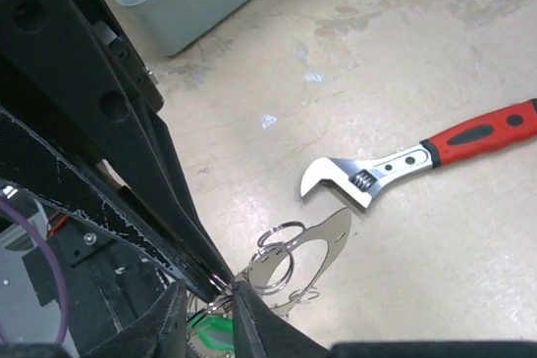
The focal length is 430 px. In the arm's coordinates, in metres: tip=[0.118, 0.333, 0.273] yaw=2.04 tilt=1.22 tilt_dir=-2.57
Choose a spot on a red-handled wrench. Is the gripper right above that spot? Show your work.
Red-handled wrench: at (517, 122)
Where the gripper would land: (217, 287)
Error right in the picture ≈ 0.221 m
Error up in the picture ≈ 0.183 m
Picture right, in the arm's axes = (cos(yaw), sin(yaw)) = (cos(2.04), sin(2.04)) = (-0.452, 0.892)
Picture up, in the arm's axes = (-sin(yaw), cos(yaw)) = (-0.892, -0.452)
Move = error right × picture right + error up × picture up = 0.221 × (-0.452, 0.892) + 0.183 × (-0.892, -0.452) = (-0.263, 0.114) m
Target = tip + move = (0.118, 0.333) + (-0.263, 0.114) = (-0.145, 0.447) m
Distance to move = √((-0.263)² + 0.114²) = 0.287 m
Lined up (within 0.02 m)? 0.287 ≥ 0.02, so no
